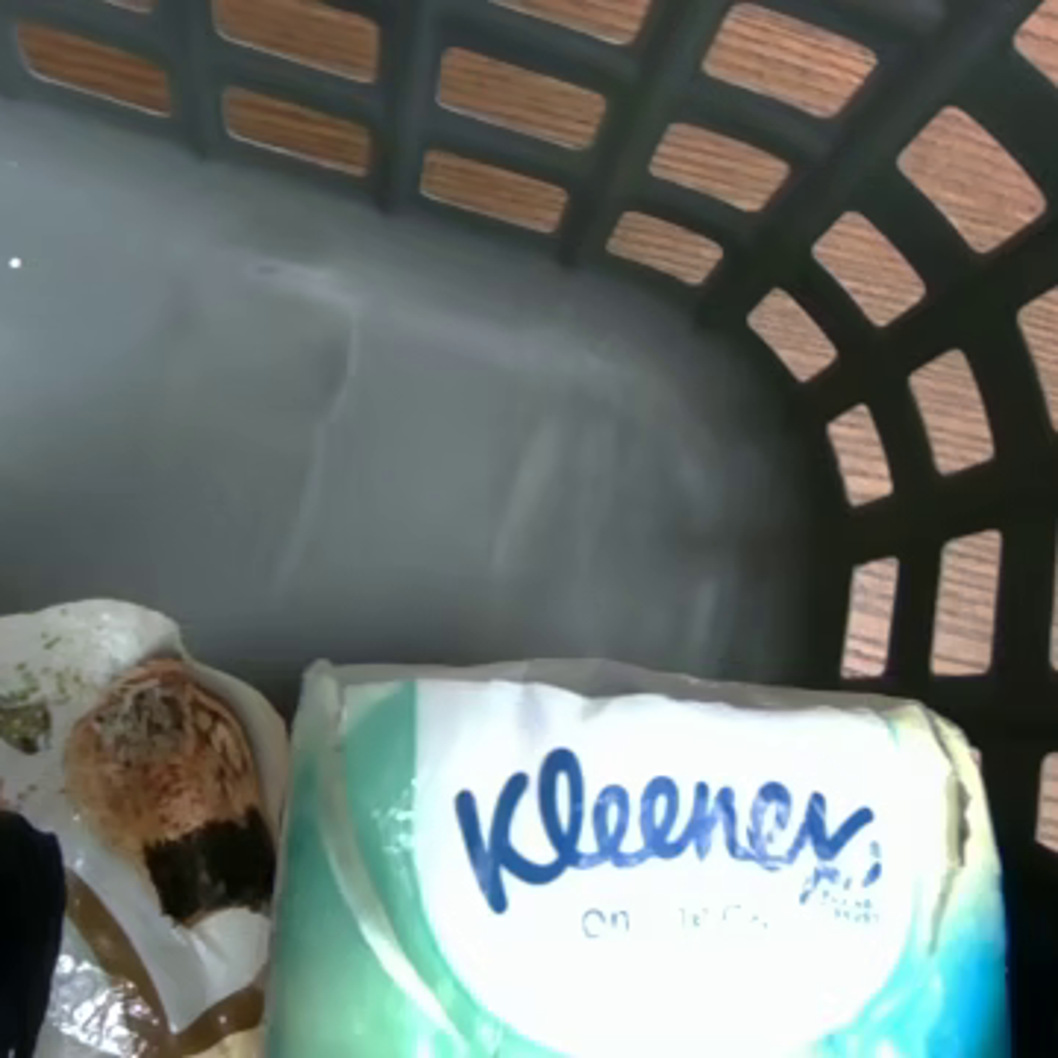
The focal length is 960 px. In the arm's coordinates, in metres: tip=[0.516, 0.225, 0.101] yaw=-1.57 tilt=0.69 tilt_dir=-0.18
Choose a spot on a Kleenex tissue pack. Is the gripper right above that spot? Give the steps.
Kleenex tissue pack: pixel (627, 862)
Where the gripper would land: (481, 868)
Offset right in the picture ≈ 0.005 m
Offset up in the picture ≈ 0.004 m
Picture right, in the arm's axes = (cos(yaw), sin(yaw)) = (cos(-1.57), sin(-1.57)) = (0.001, -1.000)
Picture up, in the arm's axes = (-sin(yaw), cos(yaw)) = (1.000, 0.001)
Move = offset right × picture right + offset up × picture up = 0.005 × (0.001, -1.000) + 0.004 × (1.000, 0.001) = (0.004, -0.005) m
New position = tip + move = (0.516, 0.225) + (0.004, -0.005) = (0.520, 0.220) m
Length of the move = √(0.004² + (-0.005)²) = 0.006 m
Lined up (within 0.02 m)? 0.006 < 0.02, so yes
